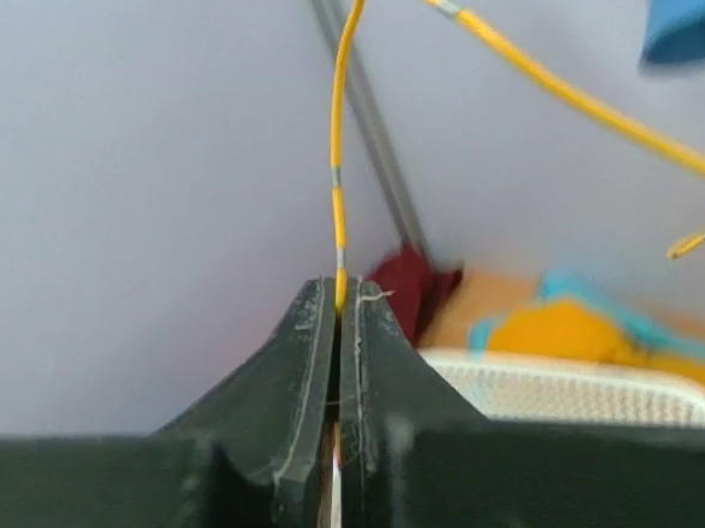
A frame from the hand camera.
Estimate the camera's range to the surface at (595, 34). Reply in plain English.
The estimated depth of the surface at (595, 34) from the camera is 75.2 cm.
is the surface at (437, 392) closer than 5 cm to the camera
no
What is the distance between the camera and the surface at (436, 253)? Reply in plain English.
Seen from the camera, the surface at (436, 253) lies at a depth of 116.4 cm.
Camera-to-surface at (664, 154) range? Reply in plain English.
From the lens, the surface at (664, 154) is about 76.2 cm away.
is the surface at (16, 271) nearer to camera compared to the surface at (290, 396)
no
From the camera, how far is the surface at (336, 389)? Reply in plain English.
The camera is separated from the surface at (336, 389) by 9.8 cm.
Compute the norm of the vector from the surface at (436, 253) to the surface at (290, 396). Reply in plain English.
Straight-line distance, the surface at (436, 253) to the surface at (290, 396): 108.3 cm.
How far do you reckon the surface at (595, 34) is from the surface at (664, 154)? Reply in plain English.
Straight-line distance, the surface at (595, 34) to the surface at (664, 154): 13.6 cm.
